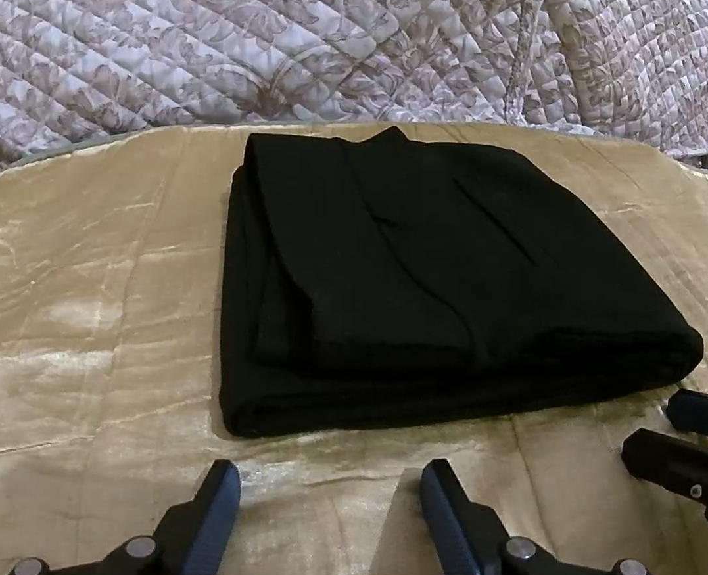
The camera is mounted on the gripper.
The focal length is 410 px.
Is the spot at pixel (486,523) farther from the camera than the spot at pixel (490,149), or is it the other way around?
the spot at pixel (490,149)
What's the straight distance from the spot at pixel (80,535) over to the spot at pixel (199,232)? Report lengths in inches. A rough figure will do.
7 inches
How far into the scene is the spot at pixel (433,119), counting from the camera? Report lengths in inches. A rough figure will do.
18 inches
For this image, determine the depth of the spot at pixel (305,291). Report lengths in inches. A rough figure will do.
5 inches
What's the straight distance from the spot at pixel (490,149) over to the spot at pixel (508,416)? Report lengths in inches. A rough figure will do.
8 inches
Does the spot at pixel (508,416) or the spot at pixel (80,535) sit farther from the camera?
the spot at pixel (508,416)
